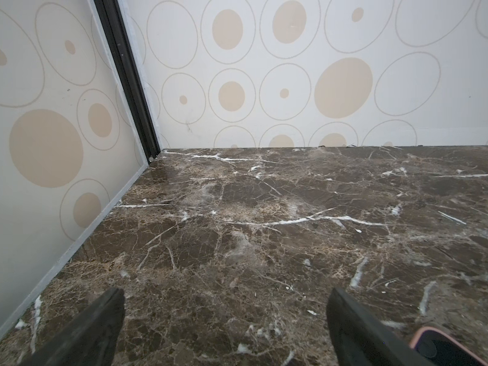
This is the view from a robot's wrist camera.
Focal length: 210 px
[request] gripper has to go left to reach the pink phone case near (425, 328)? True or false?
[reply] false
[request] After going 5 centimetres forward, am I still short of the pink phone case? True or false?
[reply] false
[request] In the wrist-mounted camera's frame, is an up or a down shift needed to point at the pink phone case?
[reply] down
